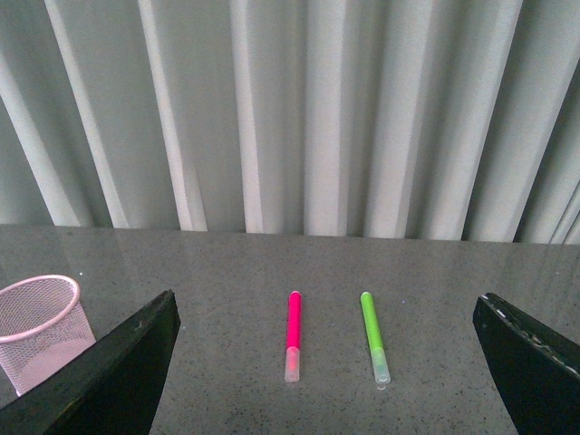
the green marker seen at (373, 348) left or right of hand: Right.
sideways alignment to the pink cup seen at (41, 329): 21.5 centimetres left.
hand-cam up/down offset from the gripper's centerline to the pink pen seen at (292, 334): 25.9 centimetres down.
remaining end effector advance to the pink cup seen at (41, 329): 13.6 centimetres.
